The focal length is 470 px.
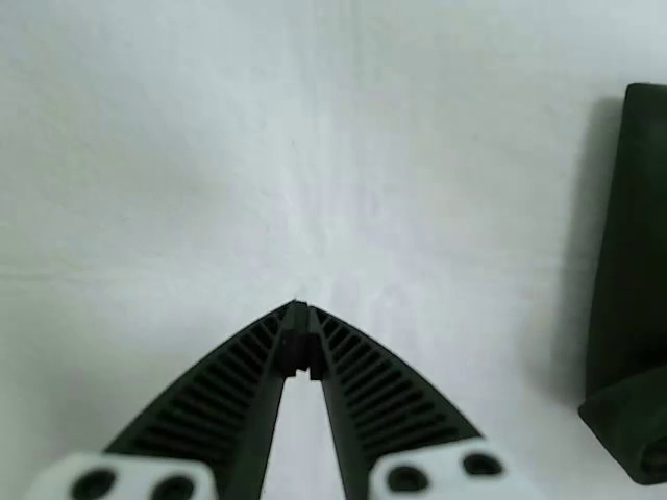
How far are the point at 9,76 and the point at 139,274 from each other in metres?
0.091

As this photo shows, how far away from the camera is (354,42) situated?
0.554 ft

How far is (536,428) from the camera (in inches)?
7.65

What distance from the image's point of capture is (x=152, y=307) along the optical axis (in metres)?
0.198

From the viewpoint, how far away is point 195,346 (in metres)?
0.200

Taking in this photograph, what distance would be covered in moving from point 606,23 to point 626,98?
0.090 feet

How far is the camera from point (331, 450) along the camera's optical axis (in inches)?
8.07

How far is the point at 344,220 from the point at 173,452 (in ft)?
0.382

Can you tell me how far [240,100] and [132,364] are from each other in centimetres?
12.1

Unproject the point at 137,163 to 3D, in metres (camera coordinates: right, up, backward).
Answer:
(-0.077, 0.034, -0.185)

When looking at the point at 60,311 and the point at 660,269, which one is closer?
the point at 660,269

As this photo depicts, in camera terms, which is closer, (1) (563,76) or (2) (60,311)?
(1) (563,76)

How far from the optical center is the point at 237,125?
7.04 inches

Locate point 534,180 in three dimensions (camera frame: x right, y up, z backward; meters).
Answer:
(0.074, 0.026, -0.174)

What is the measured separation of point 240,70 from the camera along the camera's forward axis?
0.175 m

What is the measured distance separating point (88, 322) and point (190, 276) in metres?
0.051

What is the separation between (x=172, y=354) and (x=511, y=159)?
0.157 meters

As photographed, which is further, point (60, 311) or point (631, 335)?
point (60, 311)

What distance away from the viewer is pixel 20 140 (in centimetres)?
18.7

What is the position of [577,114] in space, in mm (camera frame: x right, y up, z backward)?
(87, 48, -168)

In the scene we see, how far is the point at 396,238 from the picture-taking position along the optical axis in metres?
0.183
